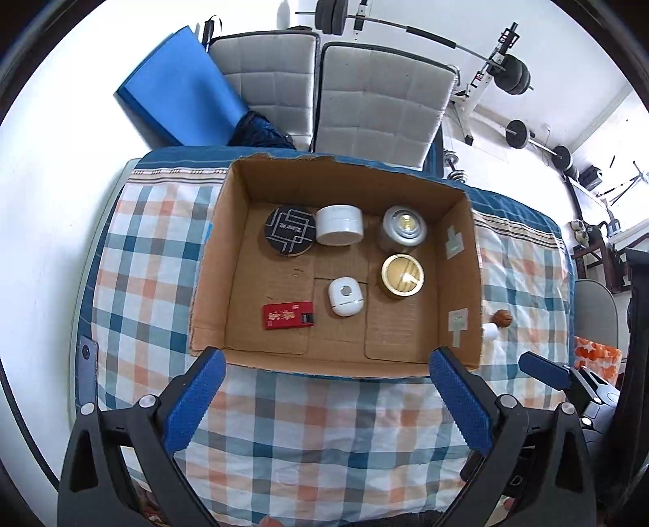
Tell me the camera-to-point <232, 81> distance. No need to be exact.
61 cm
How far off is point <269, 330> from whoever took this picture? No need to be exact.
33 cm
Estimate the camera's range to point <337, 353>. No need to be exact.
33 cm
